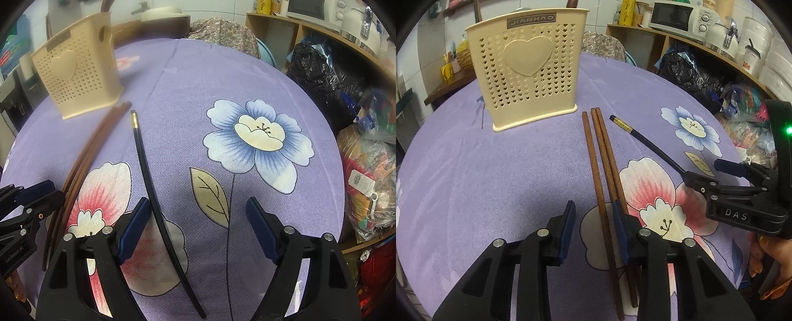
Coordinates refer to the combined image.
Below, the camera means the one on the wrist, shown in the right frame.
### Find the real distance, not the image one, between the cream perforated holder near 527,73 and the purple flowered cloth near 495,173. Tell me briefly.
Somewhere around 0.120 metres.

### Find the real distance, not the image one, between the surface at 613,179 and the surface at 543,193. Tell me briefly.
Somewhere around 0.070 metres.

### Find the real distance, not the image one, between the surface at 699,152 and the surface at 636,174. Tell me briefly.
Somewhere around 0.131 metres.

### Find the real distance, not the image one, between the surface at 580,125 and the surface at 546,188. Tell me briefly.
Somewhere around 0.102 metres.

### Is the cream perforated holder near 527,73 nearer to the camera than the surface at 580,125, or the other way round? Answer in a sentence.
The cream perforated holder near 527,73 is closer to the camera.

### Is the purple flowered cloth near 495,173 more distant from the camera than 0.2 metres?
No.

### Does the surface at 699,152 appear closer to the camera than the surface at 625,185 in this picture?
No.

